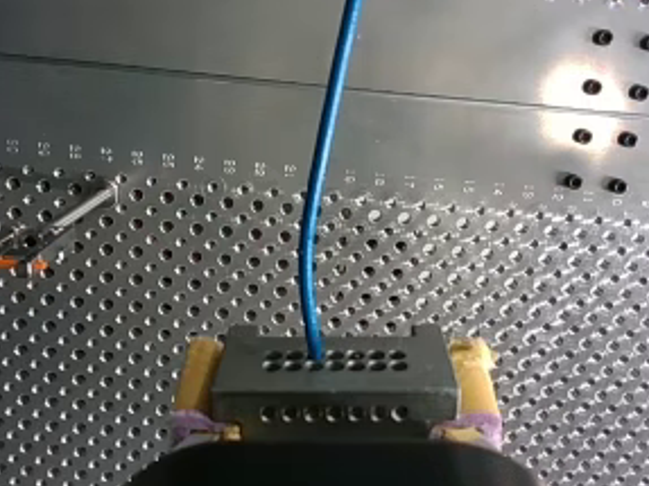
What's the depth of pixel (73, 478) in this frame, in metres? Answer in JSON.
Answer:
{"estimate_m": 0.513}
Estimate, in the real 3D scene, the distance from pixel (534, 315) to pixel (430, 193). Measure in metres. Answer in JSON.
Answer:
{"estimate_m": 0.118}
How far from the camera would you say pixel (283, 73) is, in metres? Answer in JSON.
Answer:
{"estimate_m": 0.433}
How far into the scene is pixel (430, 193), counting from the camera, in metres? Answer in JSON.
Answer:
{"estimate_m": 0.455}
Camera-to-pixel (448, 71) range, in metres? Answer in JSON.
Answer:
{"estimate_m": 0.433}
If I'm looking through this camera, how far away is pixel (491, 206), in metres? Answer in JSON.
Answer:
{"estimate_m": 0.458}
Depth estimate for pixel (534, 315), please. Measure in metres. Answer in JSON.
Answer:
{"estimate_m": 0.481}
